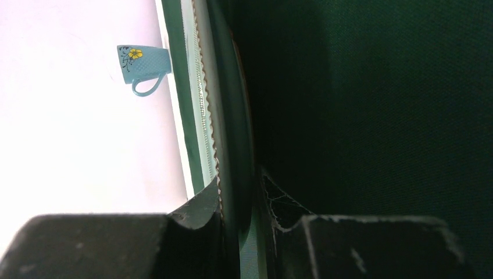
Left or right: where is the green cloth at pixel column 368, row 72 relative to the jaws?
The lateral correction needed for the green cloth at pixel column 368, row 72 is to the right.

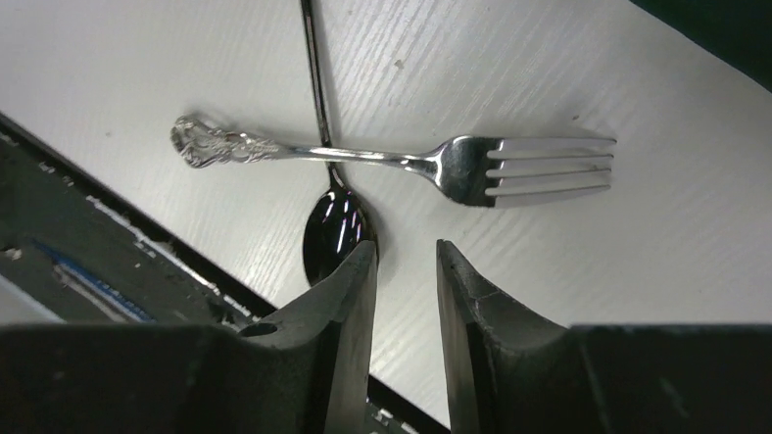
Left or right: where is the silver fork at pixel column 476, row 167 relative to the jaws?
The lateral correction needed for the silver fork is to the right.

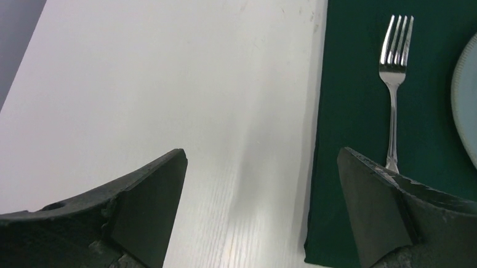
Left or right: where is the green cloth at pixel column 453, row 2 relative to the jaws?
The lateral correction needed for the green cloth is to the right.

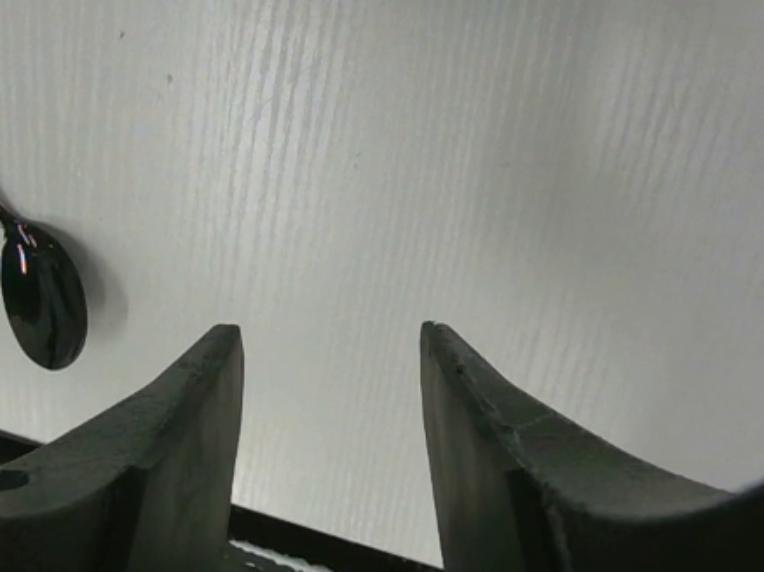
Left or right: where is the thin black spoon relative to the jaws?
The lateral correction needed for the thin black spoon is to the left.

